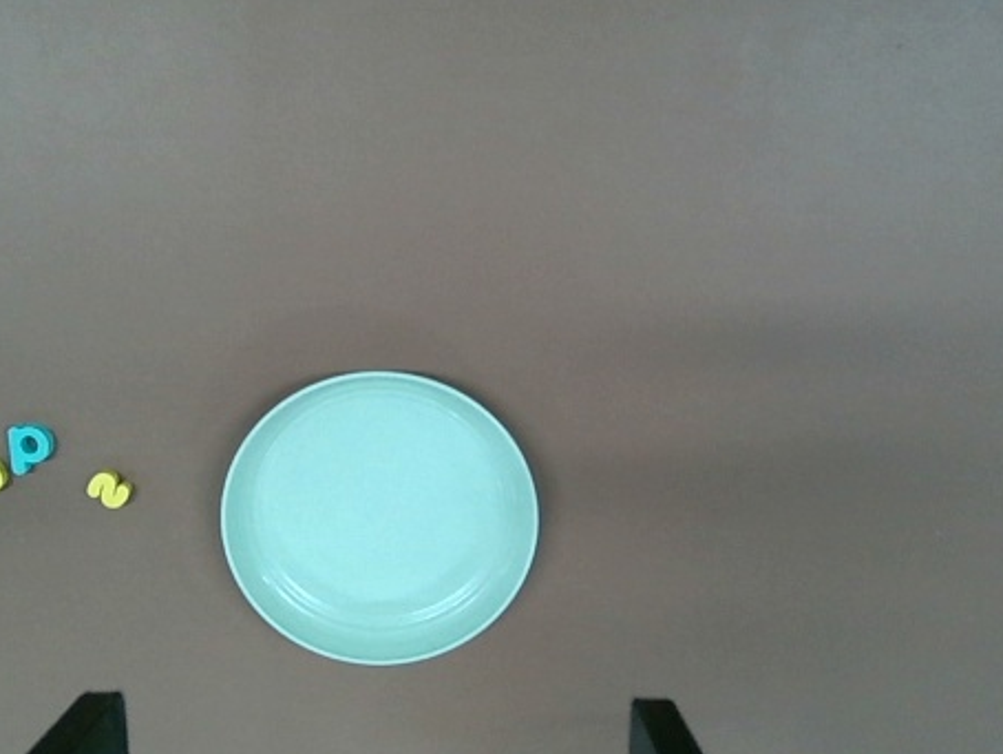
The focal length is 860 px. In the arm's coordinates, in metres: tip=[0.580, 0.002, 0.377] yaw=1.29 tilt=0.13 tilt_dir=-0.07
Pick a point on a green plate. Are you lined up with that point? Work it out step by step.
Green plate: pixel (376, 516)
Spot straight below the gripper: (401, 353)
Gap right in the image ≈ -0.018 m
Gap up in the image ≈ -0.107 m
Image right, in the arm's axes = (cos(yaw), sin(yaw)) = (cos(1.29), sin(1.29)) = (0.277, 0.961)
Image up, in the arm's axes = (-sin(yaw), cos(yaw)) = (-0.961, 0.277)
Move = gap right × image right + gap up × image up = -0.018 × (0.277, 0.961) + (-0.107) × (-0.961, 0.277) = (0.098, -0.047) m
New position = tip + move = (0.580, 0.002) + (0.098, -0.047) = (0.678, -0.045) m
Length of the move = √(0.098² + (-0.047)²) = 0.109 m
Lined up (within 0.02 m)? 0.109 ≥ 0.02, so no
